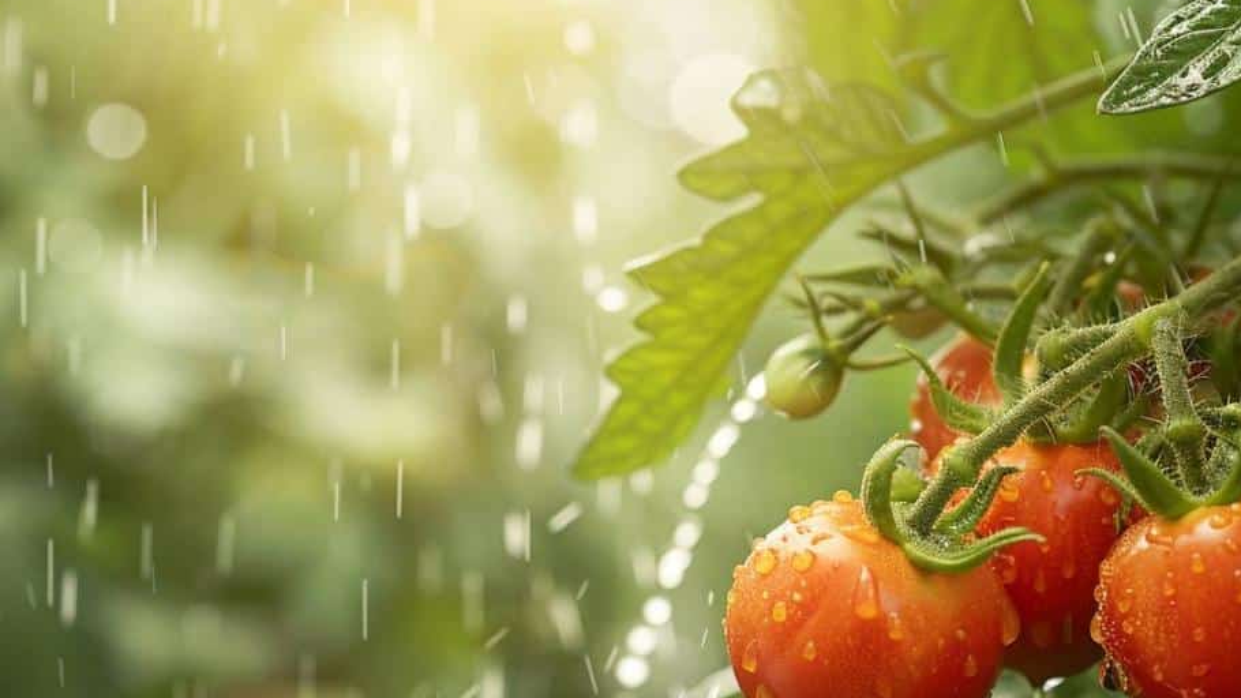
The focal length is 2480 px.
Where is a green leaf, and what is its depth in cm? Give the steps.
Position in the image: (742, 251)
Edges: (595, 476), (850, 87)
Size in pixels = sqrt((850 - 595)^2 + (476 - 87)^2) = 465 px
True size: about 9.2 cm
Depth = focal length * true size / size in pixels = 2480 * 9.2 / 465 = 49.1 cm
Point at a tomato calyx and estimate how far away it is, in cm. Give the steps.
Position in the image: (948, 524)
Edges: (862, 483), (1038, 540)
Size in pixels = sqrt((1038 - 862)^2 + (540 - 483)^2) = 185 px
True size: about 3.0 cm
Depth = focal length * true size / size in pixels = 2480 * 3.0 / 185 = 40.2 cm
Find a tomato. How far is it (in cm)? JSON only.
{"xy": [861, 640], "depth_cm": 39.8}
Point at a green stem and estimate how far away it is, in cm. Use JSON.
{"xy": [1128, 346], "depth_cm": 39.5}
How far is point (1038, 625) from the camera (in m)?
0.42
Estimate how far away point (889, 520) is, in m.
0.41
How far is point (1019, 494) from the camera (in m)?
0.42
